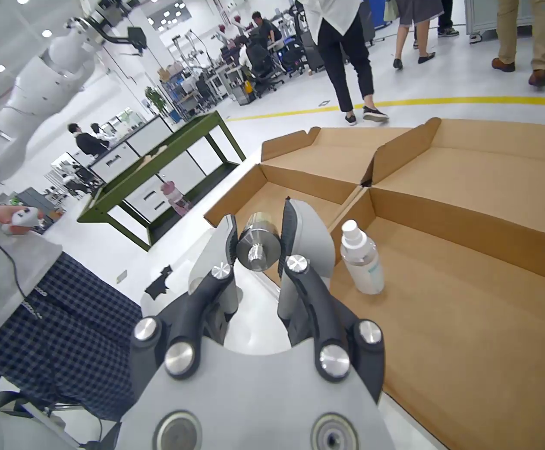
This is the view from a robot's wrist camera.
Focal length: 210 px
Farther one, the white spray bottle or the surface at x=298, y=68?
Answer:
the surface at x=298, y=68
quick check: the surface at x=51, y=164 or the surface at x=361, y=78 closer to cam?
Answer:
the surface at x=361, y=78
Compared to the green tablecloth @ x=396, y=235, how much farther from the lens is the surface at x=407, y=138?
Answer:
I don't see a green tablecloth.
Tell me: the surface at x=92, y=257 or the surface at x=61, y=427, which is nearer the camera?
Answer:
the surface at x=61, y=427
